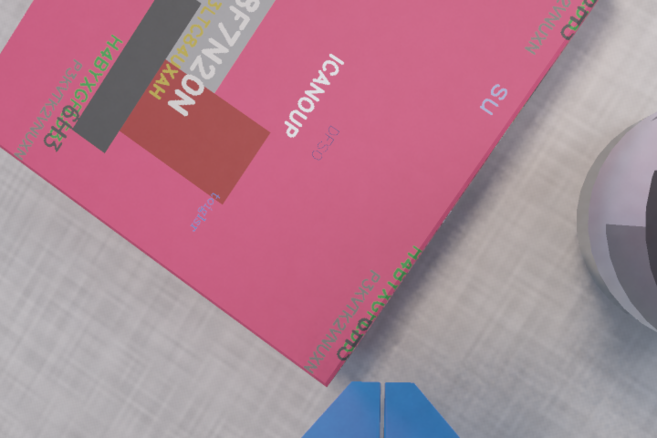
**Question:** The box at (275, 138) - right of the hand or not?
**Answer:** Nope.

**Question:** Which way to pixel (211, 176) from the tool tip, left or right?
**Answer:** Confirmed: left.

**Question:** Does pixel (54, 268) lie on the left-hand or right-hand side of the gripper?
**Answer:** Left, I think.

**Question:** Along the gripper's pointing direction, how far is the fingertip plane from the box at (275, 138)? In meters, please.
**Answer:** Still 0.021 m.

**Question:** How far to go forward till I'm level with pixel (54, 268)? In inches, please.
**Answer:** Around 2.0 in forward.

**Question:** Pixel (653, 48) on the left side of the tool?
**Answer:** Nope.

